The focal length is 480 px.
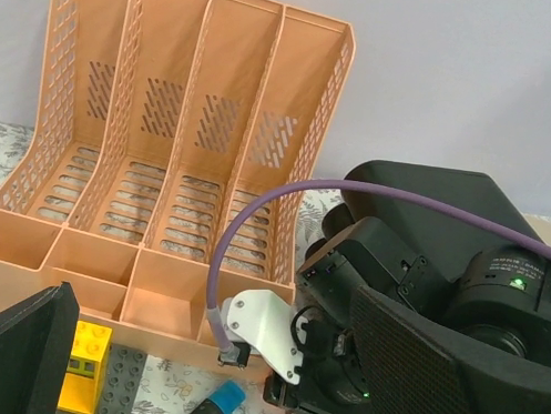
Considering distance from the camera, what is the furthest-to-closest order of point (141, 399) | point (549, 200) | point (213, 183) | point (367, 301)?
point (549, 200) → point (213, 183) → point (141, 399) → point (367, 301)

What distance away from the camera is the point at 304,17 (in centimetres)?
57.6

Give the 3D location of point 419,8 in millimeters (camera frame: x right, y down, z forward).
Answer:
(184, -257, 655)

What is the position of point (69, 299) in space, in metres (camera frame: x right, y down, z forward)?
(-0.061, 0.027, 0.134)

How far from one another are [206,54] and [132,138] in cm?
16.6

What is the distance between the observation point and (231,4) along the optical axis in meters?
0.569

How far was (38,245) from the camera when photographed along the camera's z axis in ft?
1.528

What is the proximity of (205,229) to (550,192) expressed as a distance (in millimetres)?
662

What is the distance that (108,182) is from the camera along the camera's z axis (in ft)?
2.001

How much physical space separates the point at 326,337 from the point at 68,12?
1.501 ft

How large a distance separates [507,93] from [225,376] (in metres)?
0.597

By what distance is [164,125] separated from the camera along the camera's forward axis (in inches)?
26.26

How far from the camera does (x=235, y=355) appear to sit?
14.46 inches

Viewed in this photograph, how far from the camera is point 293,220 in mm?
590

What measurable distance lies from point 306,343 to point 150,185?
0.380m

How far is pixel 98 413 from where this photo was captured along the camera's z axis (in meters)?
0.409

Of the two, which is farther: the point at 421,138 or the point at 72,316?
the point at 421,138

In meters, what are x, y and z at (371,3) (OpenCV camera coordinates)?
(0.121, -0.260, 0.642)

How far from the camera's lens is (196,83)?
0.610m

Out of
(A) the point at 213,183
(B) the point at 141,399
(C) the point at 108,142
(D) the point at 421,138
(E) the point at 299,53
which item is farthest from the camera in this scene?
(D) the point at 421,138

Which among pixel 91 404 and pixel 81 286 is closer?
pixel 91 404

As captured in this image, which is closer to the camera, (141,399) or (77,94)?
(141,399)

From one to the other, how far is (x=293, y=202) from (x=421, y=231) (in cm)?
19.0
